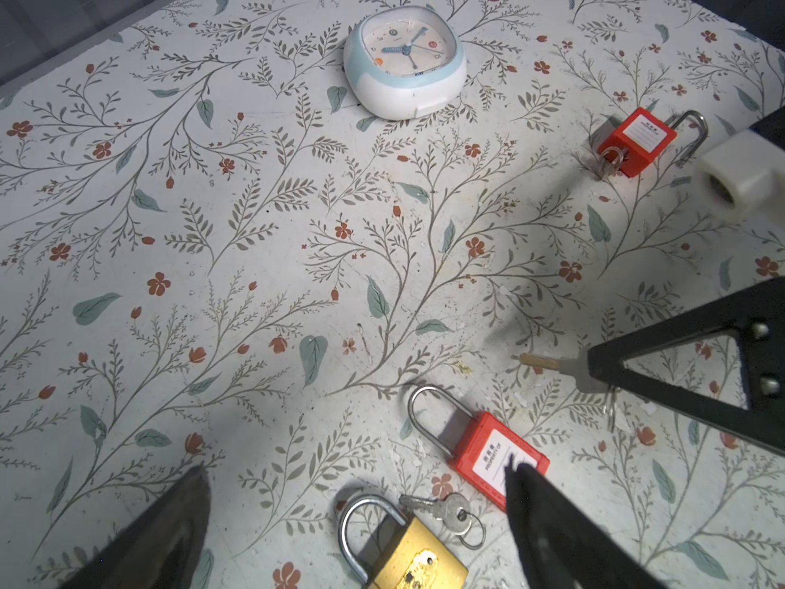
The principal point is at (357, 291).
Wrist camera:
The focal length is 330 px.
Q: Camera-frame coordinates of the small red padlock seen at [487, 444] (x right, y down, z forward), in inches?
A: (3.1, 3.3, 7.9)
Q: how far away is the key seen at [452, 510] from the gripper's fingertips in x, y and z? use inches and camera axes x right, y down, z forward, measuring from the fingertips.
A: (2.3, 2.9, 4.4)
